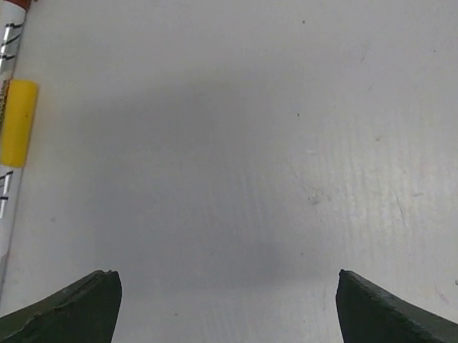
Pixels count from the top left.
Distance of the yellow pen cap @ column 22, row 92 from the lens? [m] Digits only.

0.188

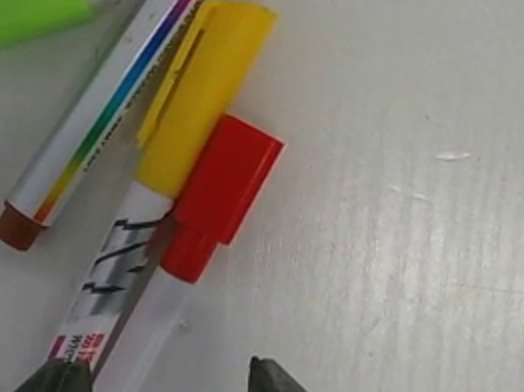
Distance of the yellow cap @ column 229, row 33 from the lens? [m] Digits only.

0.152

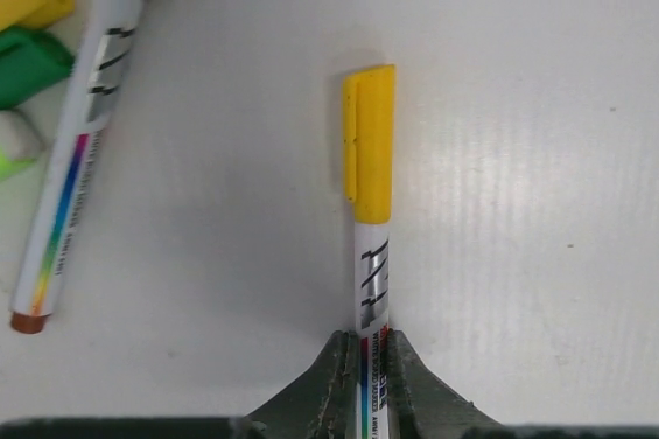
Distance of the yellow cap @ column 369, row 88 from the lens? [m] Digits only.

0.116

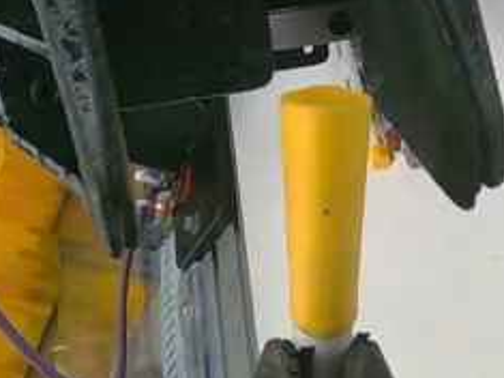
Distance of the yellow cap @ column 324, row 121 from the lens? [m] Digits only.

0.108

